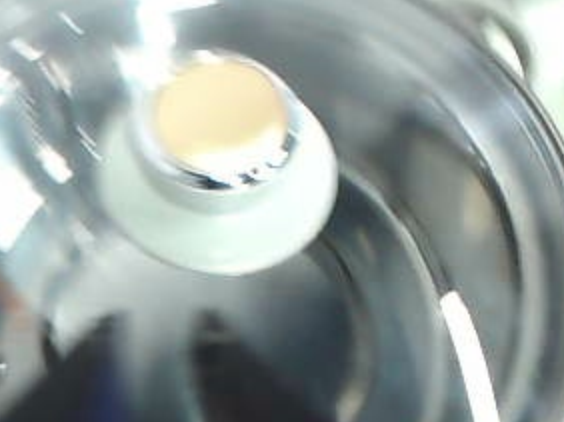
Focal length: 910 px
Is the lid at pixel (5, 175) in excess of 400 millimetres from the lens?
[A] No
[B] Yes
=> A
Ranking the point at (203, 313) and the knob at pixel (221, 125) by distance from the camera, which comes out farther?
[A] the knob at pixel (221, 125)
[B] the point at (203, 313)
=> B
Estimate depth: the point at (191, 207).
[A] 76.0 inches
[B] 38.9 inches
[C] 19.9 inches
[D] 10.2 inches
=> D
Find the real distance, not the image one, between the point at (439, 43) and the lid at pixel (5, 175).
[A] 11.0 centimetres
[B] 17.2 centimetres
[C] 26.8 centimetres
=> B
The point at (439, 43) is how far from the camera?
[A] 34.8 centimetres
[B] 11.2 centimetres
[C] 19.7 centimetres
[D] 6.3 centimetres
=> A
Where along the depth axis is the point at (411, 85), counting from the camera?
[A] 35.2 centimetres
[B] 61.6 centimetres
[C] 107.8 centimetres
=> A
